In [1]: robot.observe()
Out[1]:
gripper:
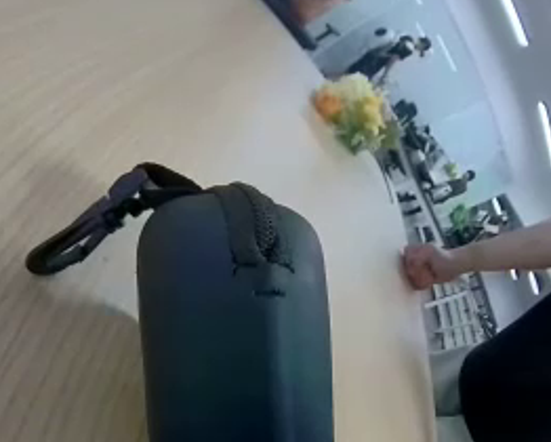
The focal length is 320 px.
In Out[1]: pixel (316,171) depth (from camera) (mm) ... 371
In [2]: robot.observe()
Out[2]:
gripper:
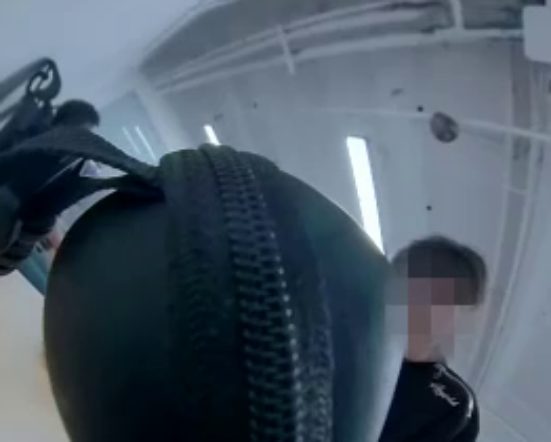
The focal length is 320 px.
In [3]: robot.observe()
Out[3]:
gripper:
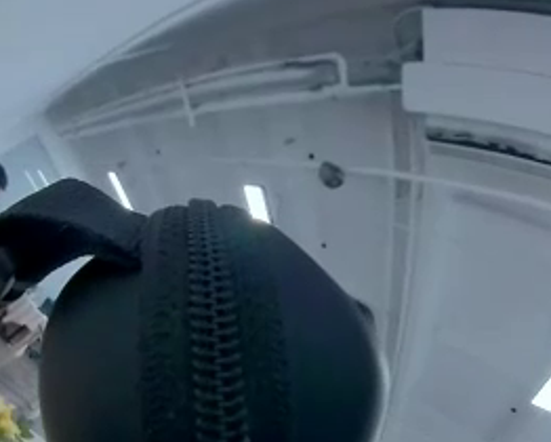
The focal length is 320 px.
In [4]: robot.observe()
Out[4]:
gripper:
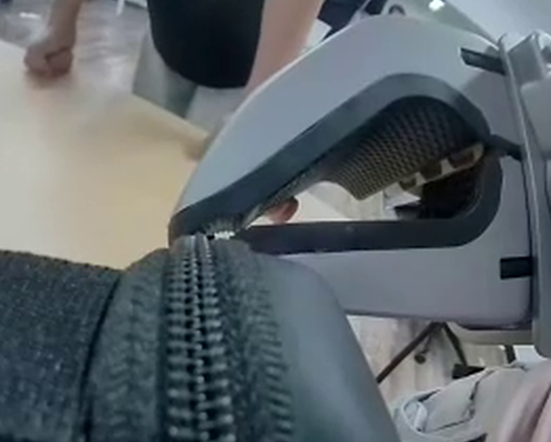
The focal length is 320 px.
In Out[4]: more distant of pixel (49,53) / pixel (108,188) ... pixel (49,53)
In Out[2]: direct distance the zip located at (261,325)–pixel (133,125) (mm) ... 5304
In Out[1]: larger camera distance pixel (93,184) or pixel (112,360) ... pixel (93,184)
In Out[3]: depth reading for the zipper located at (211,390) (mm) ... 54
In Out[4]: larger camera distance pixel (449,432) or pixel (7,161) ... pixel (7,161)
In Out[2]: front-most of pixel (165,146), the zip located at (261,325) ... zip located at (261,325)
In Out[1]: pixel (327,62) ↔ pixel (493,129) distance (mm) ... 2653
